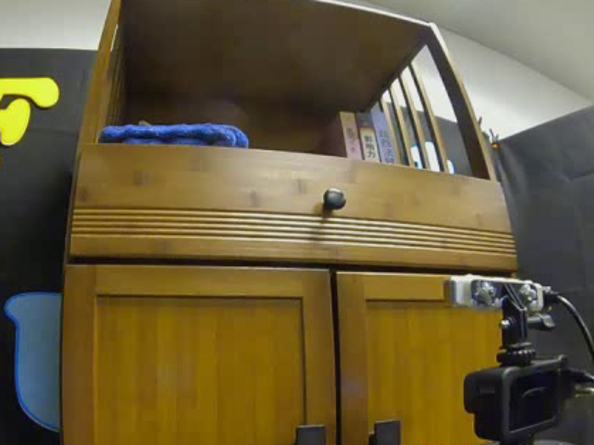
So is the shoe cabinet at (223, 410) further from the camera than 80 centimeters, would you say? nope
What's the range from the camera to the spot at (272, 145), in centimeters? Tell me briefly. In camera coordinates, the spot at (272, 145) has a depth of 99.0 centimeters.
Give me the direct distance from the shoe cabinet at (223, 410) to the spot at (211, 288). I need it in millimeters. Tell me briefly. The distance of the shoe cabinet at (223, 410) from the spot at (211, 288) is about 141 millimeters.
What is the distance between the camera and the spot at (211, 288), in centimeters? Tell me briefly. The range from the camera to the spot at (211, 288) is 44.8 centimeters.
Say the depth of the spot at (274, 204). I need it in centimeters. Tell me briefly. The camera is separated from the spot at (274, 204) by 51.0 centimeters.
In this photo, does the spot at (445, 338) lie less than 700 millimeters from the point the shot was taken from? yep
